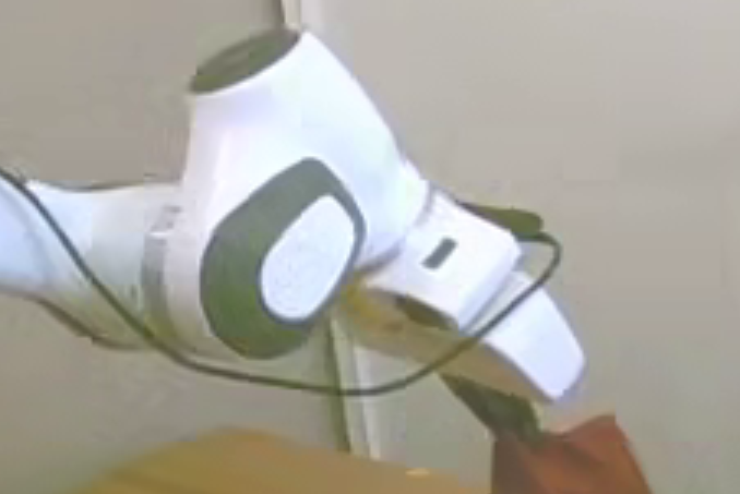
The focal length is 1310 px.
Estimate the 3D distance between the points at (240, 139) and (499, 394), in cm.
26.3
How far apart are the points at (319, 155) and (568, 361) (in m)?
0.191
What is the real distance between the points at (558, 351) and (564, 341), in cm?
0.7
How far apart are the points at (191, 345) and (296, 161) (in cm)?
11.1
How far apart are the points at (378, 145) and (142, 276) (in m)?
0.146
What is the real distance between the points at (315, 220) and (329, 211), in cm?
1.1
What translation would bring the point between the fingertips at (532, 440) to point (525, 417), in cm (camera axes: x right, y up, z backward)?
-0.7, 1.8, 2.6
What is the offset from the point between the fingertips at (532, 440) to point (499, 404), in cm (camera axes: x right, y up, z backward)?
-2.6, 2.9, 5.0
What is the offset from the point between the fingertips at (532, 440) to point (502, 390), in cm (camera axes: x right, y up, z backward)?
-2.4, 3.8, 5.2
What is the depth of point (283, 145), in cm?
67.8
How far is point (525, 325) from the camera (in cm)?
73.5
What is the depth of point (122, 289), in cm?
69.7
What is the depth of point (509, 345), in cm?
73.0
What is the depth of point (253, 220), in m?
0.652
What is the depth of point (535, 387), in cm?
75.5
